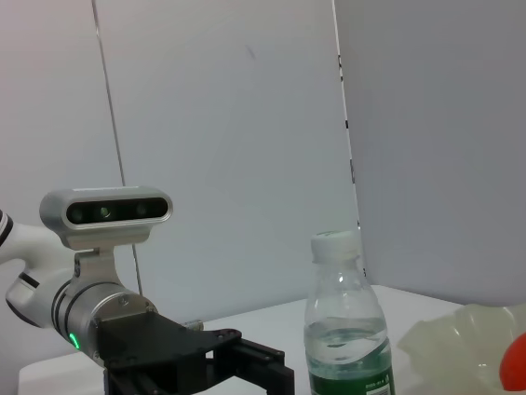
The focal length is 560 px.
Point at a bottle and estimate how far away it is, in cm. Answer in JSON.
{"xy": [351, 359], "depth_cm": 37.8}
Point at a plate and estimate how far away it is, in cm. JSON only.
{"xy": [468, 363], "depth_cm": 54.5}
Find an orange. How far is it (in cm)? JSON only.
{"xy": [524, 359], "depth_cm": 45.4}
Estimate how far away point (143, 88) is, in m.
0.859
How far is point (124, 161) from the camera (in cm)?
85.5
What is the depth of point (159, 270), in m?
0.888
